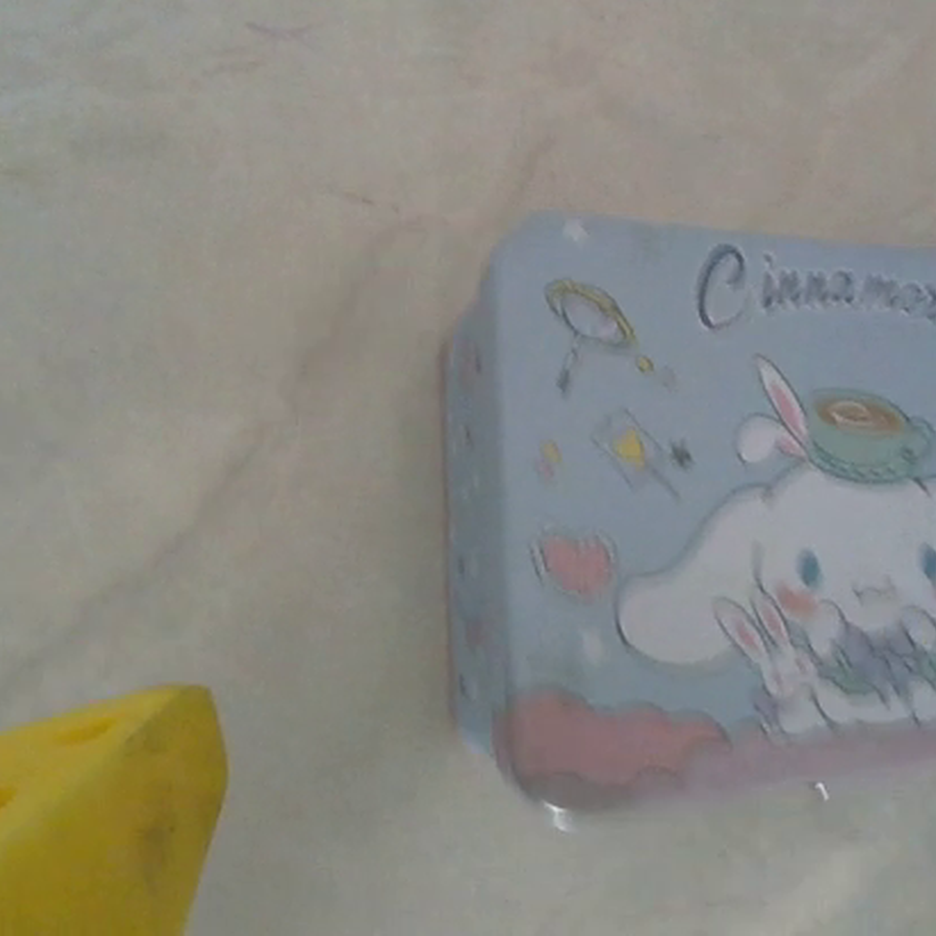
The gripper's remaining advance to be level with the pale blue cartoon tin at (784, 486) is 11 cm.
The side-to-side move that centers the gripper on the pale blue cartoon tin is 5 cm right.
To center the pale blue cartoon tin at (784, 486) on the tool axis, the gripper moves 5 cm right and 4 cm down.
